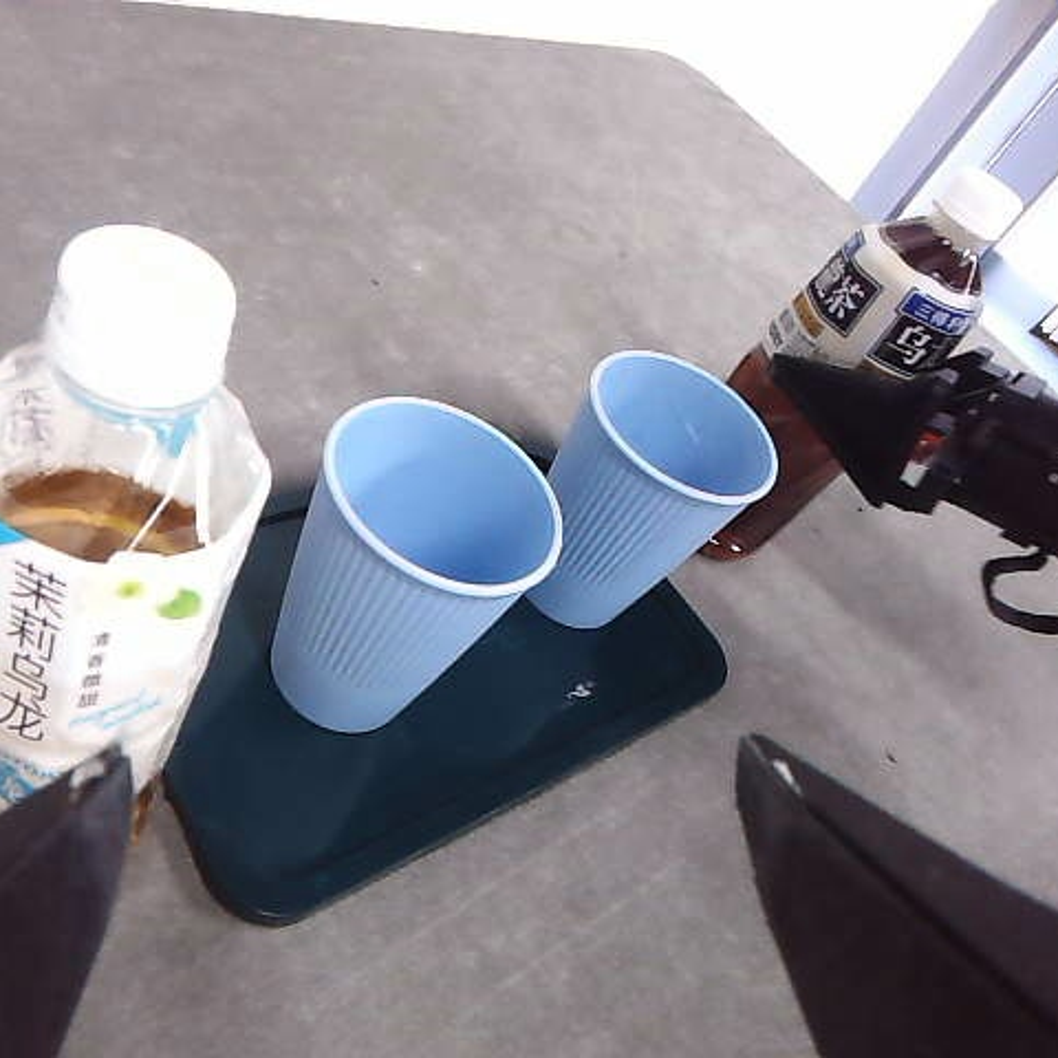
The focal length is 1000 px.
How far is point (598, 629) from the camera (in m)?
0.461
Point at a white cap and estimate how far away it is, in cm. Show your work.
Position in the image: (139, 320)
Endpoints: (120, 405), (161, 231)
Span in pixels = sqrt((161 - 120)^2 + (405 - 231)^2) = 179 px
Real span ≈ 3.3 cm
Depth = focal length * real span / span in pixels = 1000 * 3.3 / 179 = 18.4 cm
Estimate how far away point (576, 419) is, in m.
0.403
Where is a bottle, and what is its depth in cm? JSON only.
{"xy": [104, 472], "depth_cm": 18.4}
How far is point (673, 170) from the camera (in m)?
0.852
